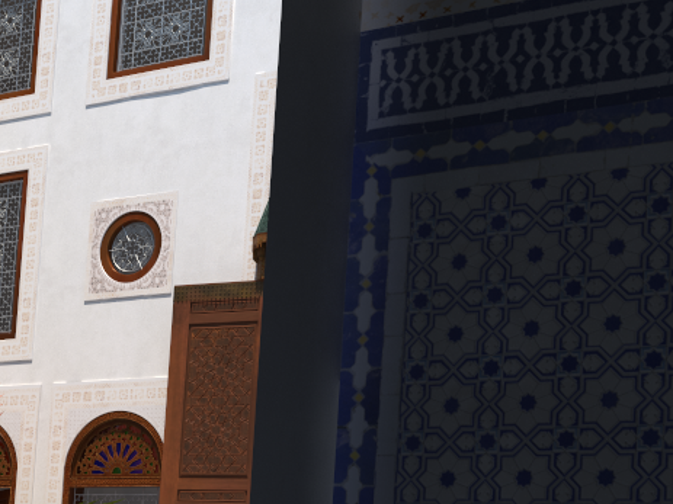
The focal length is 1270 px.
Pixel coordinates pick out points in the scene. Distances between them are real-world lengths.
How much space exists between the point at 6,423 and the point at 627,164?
6.31 metres

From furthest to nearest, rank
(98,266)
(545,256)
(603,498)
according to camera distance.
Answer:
(98,266), (545,256), (603,498)

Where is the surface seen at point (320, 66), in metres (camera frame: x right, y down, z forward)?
(-0.01, -0.14, 1.07)

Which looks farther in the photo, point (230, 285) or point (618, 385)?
point (230, 285)

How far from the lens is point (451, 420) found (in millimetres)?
1015

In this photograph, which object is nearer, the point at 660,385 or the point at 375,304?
the point at 660,385

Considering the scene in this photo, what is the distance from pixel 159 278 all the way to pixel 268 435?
19.4 feet

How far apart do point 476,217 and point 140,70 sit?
20.9 feet

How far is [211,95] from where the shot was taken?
701 cm

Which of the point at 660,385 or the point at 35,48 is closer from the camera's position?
the point at 660,385

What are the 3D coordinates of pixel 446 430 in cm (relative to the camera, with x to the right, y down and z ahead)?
(9, 14, 101)

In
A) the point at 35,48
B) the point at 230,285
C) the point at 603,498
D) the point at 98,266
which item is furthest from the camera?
the point at 35,48

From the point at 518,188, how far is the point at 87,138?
642 centimetres

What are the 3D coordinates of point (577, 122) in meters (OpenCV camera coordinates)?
(0.18, -0.09, 1.05)

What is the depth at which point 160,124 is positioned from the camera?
709 cm

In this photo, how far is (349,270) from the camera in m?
1.09

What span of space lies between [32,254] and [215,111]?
129cm

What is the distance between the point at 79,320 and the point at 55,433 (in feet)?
2.07

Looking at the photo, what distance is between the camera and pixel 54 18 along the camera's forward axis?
7599 mm

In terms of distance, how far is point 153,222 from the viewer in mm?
6923

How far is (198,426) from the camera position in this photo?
633cm

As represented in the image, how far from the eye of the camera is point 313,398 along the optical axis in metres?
1.01

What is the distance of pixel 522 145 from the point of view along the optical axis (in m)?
1.06
